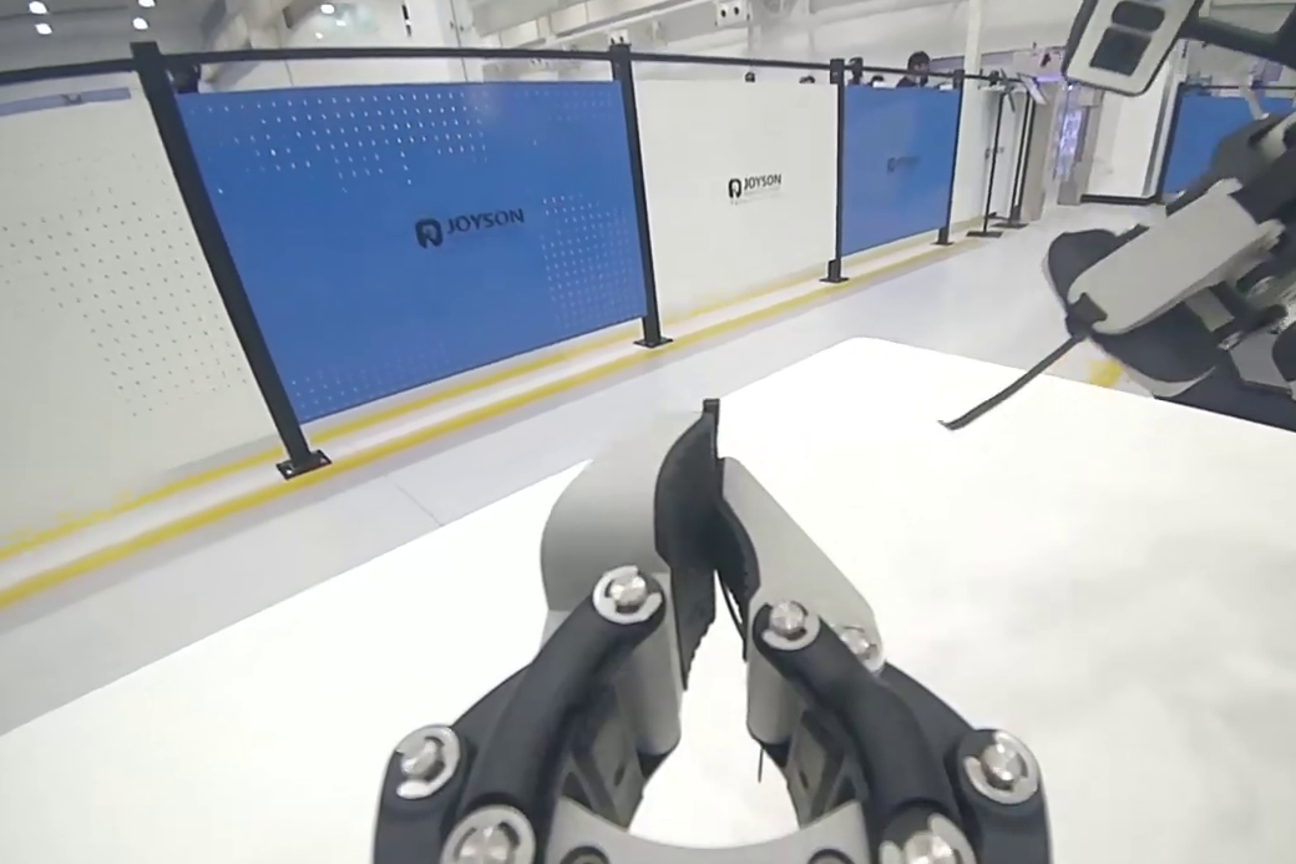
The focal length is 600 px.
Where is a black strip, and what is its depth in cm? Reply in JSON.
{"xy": [145, 55], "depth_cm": 135.5}
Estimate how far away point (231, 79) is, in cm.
163.5
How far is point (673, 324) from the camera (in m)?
2.920
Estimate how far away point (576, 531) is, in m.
0.099
